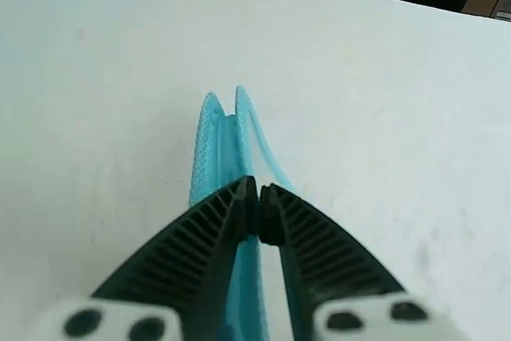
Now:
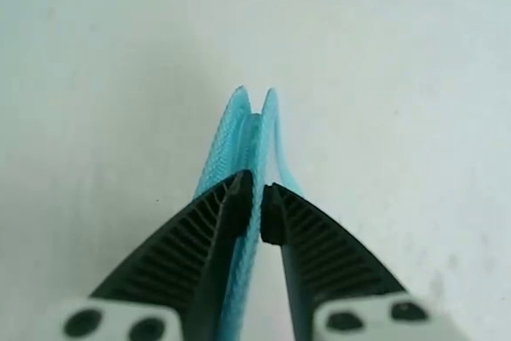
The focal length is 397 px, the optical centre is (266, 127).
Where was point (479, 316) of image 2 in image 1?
[470, 288]
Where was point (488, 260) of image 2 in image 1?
[474, 234]
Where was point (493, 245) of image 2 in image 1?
[478, 220]
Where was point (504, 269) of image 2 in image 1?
[490, 242]
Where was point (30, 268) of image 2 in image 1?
[42, 248]
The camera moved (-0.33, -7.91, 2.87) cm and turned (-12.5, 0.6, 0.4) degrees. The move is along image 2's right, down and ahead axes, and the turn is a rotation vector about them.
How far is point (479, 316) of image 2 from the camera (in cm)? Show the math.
In image 1: (470, 288)
Lens distortion: small
Without the rotation = (470, 288) rotated by (12.5, -0.6, -0.4) degrees = (454, 192)
Parallax in y = 192 - 316 = -124 px
Pixels from centre = 192 - 127 = 65 px
Depth = (focal length * move down - pixels from centre * move ahead) / parallax = (397 * (-7.91) - 65 * 2.87) / (-124) = (-3140.27 - 186.55) / (-124) = -3326.82 / (-124) = 26.8 cm
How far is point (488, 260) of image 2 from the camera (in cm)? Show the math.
In image 1: (474, 234)
Lens distortion: small
Without the rotation = (474, 234) rotated by (12.5, -0.6, -0.4) degrees = (462, 143)
Parallax in y = 143 - 260 = -117 px
Pixels from centre = 143 - 127 = 16 px
Depth = (focal length * move down - pixels from centre * move ahead) / parallax = (397 * (-7.91) - 16 * 2.87) / (-117) = (-3140.27 - 45.92) / (-117) = -3186.19 / (-117) = 27.2 cm
